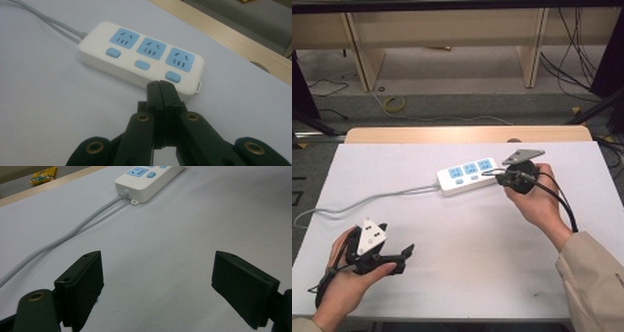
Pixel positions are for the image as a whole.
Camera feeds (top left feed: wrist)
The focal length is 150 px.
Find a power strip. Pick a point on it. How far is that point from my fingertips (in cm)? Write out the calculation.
Where the fingertips would meet: at (157, 91), depth ~ 11.2 cm
Power strip: at (141, 57), depth ~ 19.9 cm
Forward = object depth - fingertip depth = 19.9 - 11.2 = 8.7 cm
Right of the fingertips ~ -1.4 cm
Down from the fingertips ~ -4.0 cm
Straight-line distance = sqrt(forward**2 + right**2 + down**2) = sqrt(8.7**2 + (-1.4)**2 + (-4.0)**2) = 9.7 cm
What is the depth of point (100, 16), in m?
0.281
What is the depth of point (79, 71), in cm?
21.2
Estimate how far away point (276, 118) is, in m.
0.205
